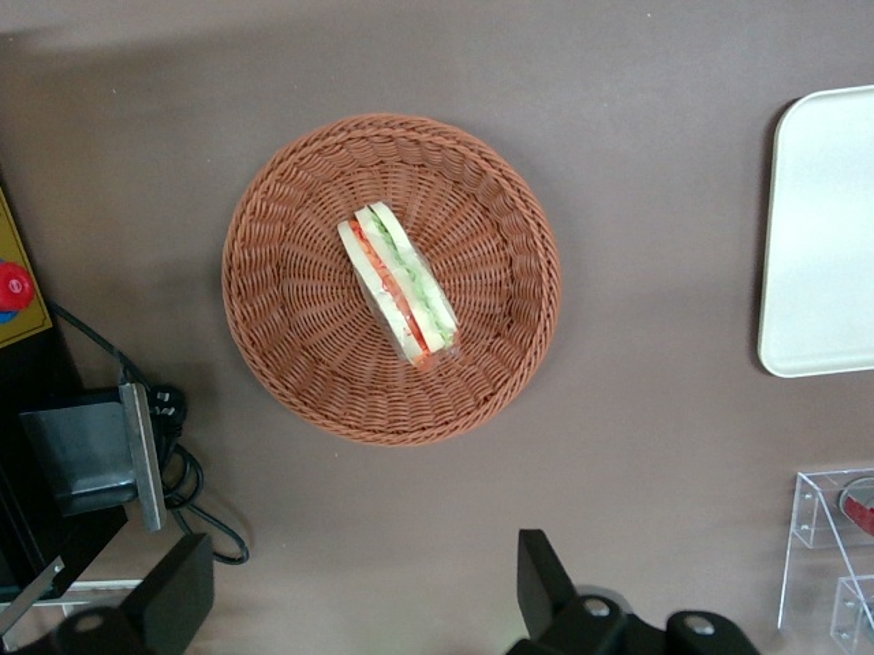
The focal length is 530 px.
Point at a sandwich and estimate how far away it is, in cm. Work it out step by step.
Location: (402, 287)
Edges: (370, 301), (428, 266)
Size in pixels = √((428 − 370)² + (301 − 266)²) = 68 px
Physical size ≈ 5.4 cm
Depth = focal length × physical size ÷ size in pixels = 530 × 5.4 ÷ 68 = 42.1 cm
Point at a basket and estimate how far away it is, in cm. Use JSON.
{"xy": [305, 330], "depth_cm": 51.4}
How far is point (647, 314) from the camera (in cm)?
51.9
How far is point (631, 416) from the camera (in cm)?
55.1
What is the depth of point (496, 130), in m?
0.47
